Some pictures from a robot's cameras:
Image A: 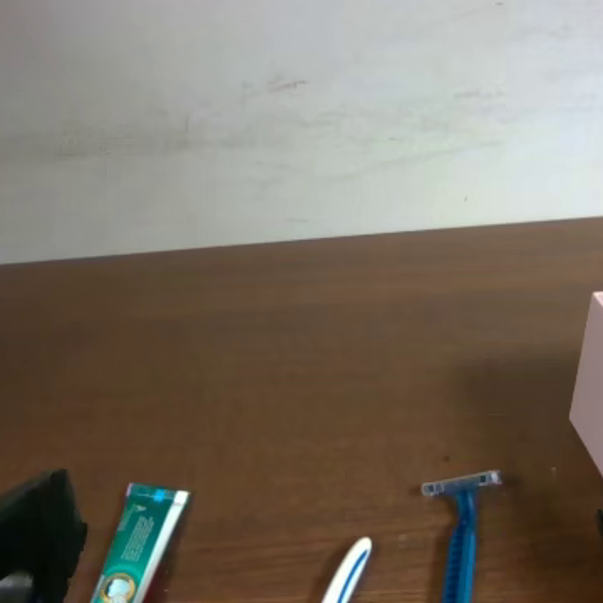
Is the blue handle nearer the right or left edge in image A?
right
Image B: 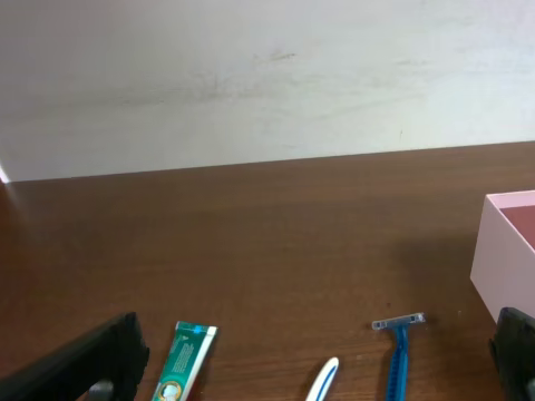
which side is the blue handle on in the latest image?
right
